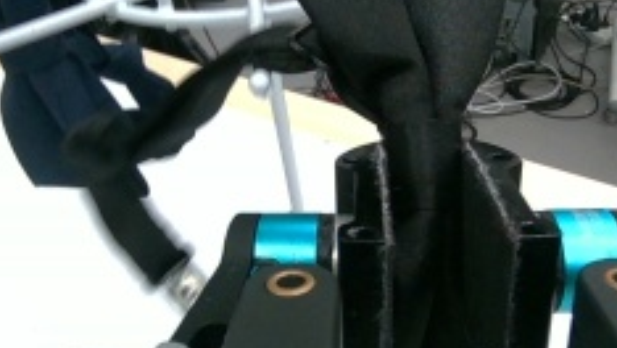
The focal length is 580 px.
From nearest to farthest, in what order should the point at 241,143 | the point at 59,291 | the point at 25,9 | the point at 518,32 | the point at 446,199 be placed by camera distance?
1. the point at 446,199
2. the point at 25,9
3. the point at 59,291
4. the point at 241,143
5. the point at 518,32

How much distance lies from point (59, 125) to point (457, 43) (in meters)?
0.145

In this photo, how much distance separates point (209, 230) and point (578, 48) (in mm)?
1686

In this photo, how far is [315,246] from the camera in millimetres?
83

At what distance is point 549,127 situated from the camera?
57.58 inches

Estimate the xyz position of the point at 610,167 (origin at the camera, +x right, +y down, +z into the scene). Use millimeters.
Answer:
(723, -16, 1307)

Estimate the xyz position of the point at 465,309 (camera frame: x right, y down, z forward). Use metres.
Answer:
(0.024, 0.021, 0.085)

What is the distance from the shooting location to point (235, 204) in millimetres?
401

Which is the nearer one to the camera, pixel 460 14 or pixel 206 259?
pixel 460 14

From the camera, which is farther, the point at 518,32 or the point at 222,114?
the point at 518,32

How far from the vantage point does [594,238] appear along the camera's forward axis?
0.252ft

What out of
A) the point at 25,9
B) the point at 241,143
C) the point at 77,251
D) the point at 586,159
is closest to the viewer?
the point at 25,9

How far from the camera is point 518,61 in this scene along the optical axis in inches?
66.99

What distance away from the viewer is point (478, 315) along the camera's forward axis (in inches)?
3.23

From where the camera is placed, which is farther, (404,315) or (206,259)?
(206,259)

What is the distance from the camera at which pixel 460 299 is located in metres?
0.086

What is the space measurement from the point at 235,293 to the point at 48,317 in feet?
1.016

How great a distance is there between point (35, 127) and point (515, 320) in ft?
0.540

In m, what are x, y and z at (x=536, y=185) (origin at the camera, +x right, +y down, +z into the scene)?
(0.160, 0.008, 0.387)

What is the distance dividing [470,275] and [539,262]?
0.51 inches

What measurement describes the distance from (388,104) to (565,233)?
3.1 centimetres

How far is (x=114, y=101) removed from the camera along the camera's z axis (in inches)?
7.45

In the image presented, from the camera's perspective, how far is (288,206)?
1.277 feet
